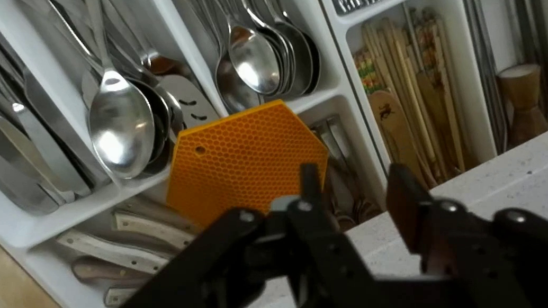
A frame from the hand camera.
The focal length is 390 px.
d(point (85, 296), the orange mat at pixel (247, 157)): 251 millimeters
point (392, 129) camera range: 423 millimeters
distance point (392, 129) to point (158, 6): 265 millimeters
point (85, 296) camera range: 437 millimeters
